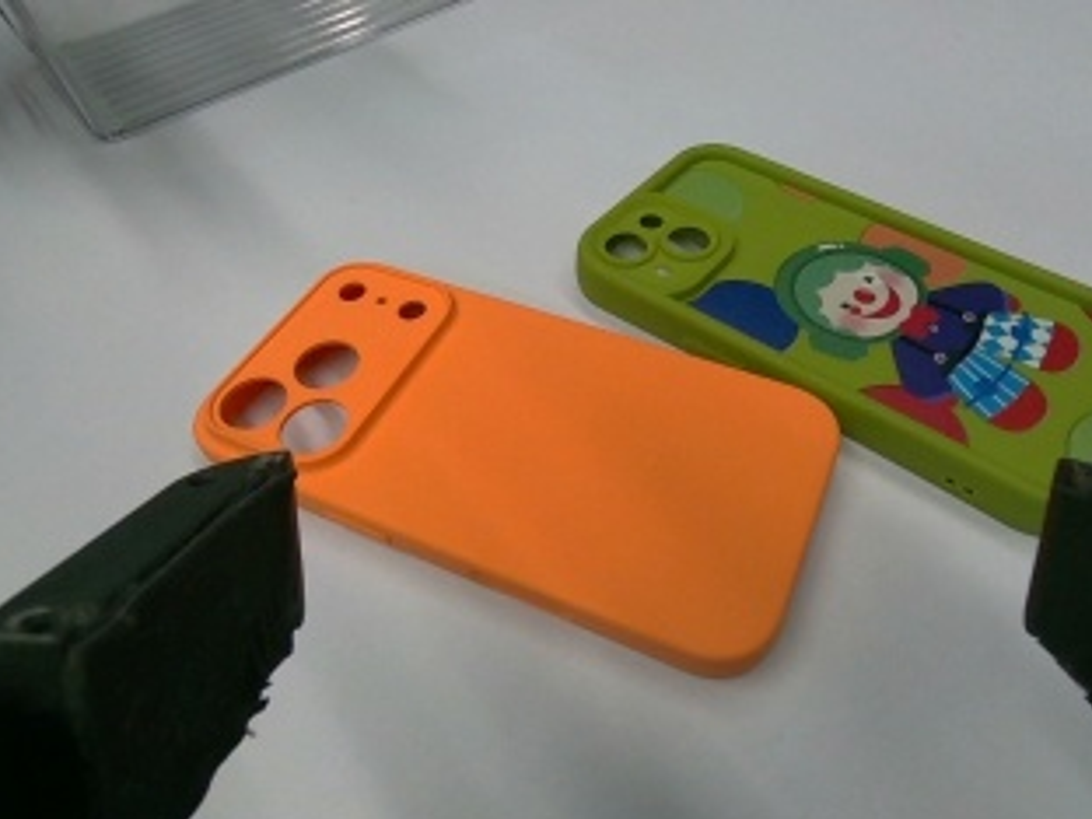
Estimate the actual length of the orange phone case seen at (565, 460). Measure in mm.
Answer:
It's 149 mm long.
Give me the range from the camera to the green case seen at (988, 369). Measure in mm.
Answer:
The depth is 191 mm.
